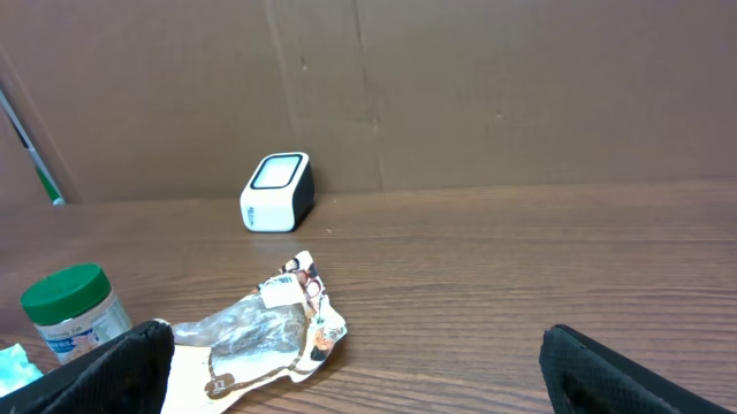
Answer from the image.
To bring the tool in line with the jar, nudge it left.
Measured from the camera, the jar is 338 mm away.
